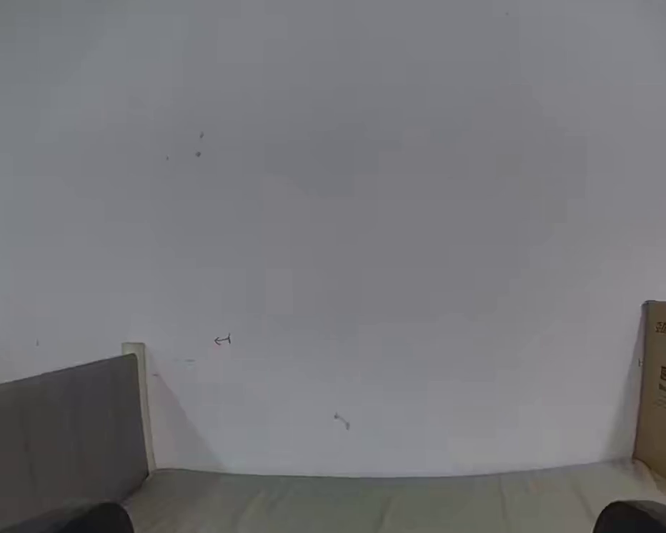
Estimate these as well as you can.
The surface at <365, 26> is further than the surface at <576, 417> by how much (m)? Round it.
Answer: About 0.15m.
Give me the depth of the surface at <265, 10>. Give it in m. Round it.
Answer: About 1.18m.
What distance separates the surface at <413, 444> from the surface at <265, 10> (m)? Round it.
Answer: About 1.42m.
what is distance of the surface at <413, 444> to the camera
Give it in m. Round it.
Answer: About 1.03m.
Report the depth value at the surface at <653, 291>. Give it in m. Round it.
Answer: About 1.00m.
